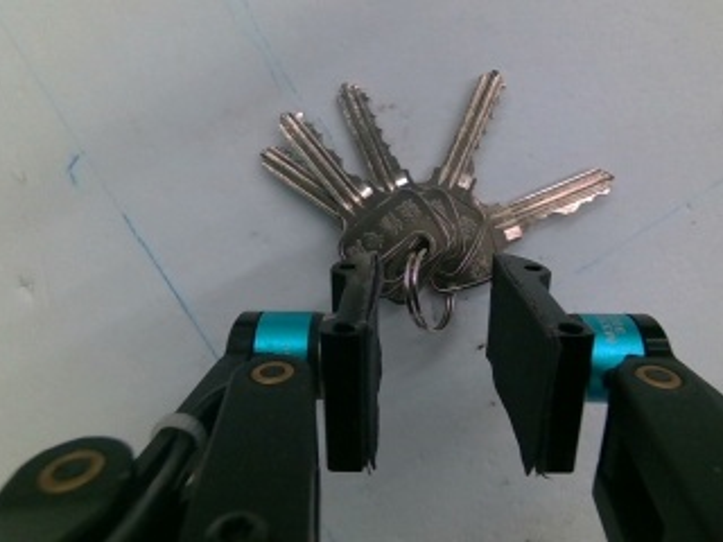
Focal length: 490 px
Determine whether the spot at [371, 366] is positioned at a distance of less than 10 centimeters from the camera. Yes.
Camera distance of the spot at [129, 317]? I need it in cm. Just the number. 13.1
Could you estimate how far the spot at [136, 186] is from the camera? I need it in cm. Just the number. 12.9
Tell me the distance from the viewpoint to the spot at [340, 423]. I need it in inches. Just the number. 3.0
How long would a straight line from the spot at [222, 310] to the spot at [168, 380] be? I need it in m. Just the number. 0.023
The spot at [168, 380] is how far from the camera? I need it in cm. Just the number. 13.1
